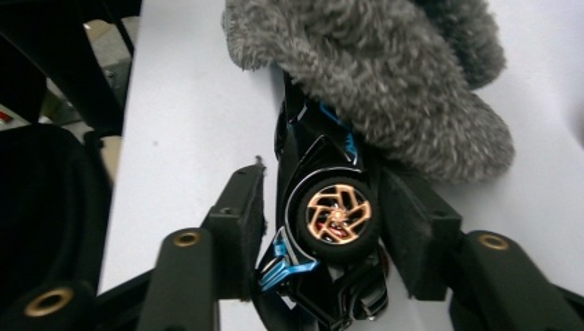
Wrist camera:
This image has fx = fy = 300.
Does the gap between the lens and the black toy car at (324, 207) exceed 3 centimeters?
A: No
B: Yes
B
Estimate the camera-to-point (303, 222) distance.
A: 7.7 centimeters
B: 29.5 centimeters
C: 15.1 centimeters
A
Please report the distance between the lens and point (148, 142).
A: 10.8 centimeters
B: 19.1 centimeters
B
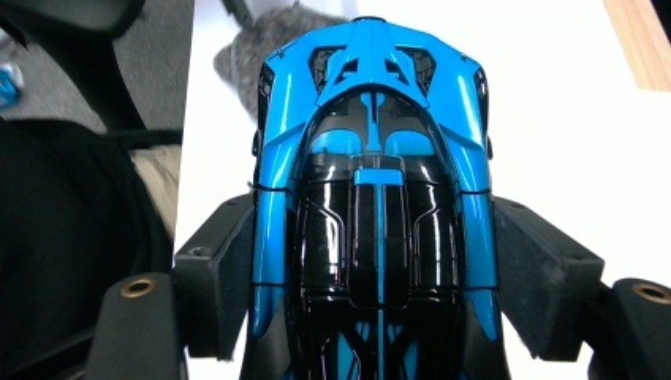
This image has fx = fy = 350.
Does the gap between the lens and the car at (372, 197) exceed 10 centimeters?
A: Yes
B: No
B
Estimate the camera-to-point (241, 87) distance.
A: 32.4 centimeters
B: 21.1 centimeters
A
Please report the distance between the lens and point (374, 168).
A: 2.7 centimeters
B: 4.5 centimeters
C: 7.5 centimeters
C
